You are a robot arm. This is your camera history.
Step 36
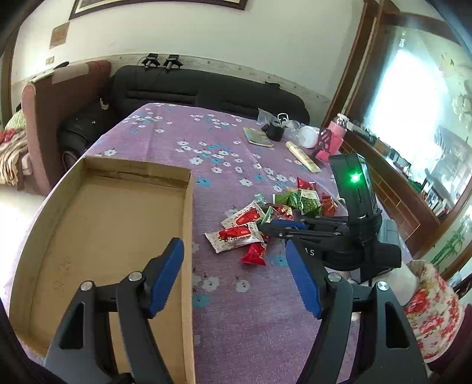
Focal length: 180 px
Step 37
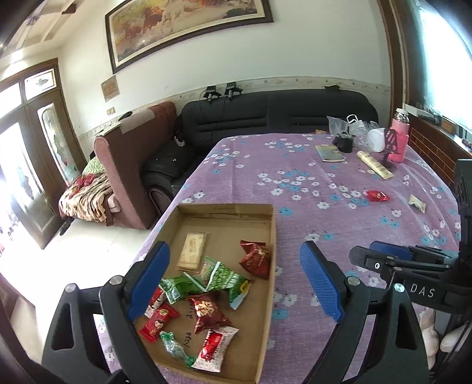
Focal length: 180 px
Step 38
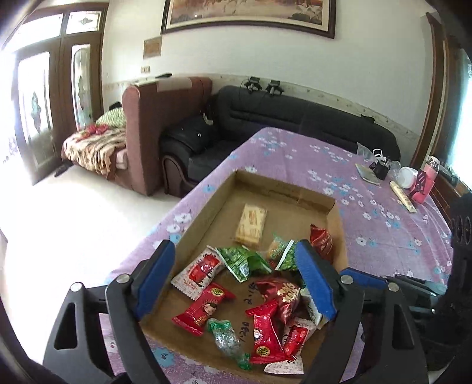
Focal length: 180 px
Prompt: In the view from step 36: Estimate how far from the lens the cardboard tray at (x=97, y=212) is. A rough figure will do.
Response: 0.20 m

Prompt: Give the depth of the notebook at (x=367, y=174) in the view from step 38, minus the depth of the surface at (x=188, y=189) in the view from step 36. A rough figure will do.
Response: 0.22 m

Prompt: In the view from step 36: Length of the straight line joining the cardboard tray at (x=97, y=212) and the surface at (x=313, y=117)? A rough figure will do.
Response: 2.04 m

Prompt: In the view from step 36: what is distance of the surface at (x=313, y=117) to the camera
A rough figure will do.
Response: 1.72 m

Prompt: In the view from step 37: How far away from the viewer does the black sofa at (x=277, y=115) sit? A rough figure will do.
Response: 1.35 m

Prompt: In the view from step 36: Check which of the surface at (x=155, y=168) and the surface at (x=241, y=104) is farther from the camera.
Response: the surface at (x=241, y=104)

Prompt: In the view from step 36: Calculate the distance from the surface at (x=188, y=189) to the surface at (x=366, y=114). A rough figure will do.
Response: 1.76 m

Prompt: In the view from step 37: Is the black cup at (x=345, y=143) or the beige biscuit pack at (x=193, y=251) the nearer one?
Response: the beige biscuit pack

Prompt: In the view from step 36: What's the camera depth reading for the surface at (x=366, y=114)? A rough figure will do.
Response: 1.22 m

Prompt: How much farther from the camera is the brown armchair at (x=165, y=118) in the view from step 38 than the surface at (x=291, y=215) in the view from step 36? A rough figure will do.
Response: 0.92 m

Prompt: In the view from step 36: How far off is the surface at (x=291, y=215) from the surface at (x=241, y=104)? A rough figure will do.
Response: 1.33 m

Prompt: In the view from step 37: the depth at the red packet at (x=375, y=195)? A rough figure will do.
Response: 0.33 m

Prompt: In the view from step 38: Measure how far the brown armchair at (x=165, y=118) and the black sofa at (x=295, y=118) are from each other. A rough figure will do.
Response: 1.03 m

